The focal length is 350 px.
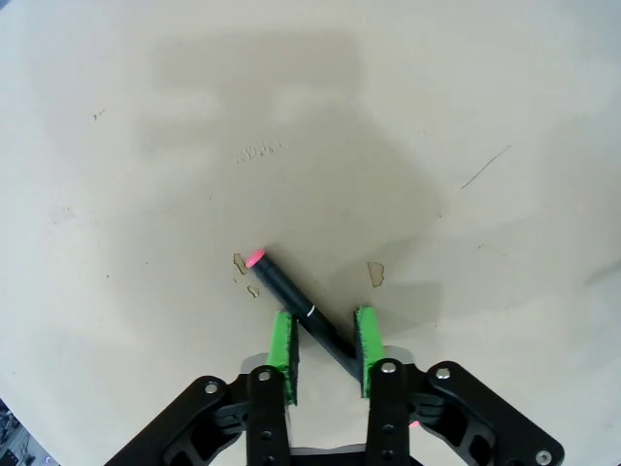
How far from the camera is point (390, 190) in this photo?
0.441 ft

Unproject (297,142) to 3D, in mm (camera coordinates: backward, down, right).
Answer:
(-129, -36, -5)

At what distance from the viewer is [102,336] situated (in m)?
0.17

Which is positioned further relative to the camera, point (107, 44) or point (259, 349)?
point (259, 349)

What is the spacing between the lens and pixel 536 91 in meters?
0.12

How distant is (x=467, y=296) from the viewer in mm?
151

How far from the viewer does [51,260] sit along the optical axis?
0.504ft

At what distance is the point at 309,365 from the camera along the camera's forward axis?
16.8cm

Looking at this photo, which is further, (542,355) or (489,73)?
(542,355)

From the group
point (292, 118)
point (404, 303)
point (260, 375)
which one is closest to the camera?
point (260, 375)

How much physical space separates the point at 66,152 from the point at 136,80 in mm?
50

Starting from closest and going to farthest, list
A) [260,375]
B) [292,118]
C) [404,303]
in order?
[260,375] < [292,118] < [404,303]

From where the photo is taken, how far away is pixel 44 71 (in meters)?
0.12

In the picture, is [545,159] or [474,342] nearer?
[545,159]

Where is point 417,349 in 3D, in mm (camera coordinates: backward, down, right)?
(-163, 56, 54)

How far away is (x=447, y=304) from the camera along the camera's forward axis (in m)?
0.15

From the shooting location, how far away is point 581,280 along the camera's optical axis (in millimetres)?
146

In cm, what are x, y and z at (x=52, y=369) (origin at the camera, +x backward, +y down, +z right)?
(-18.8, 9.3, -18.1)

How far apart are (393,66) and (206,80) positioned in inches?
2.77

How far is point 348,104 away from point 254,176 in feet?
0.15

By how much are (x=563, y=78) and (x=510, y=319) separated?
11.9 centimetres

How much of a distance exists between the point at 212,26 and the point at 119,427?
0.849 ft

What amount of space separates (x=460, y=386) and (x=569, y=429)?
0.23m
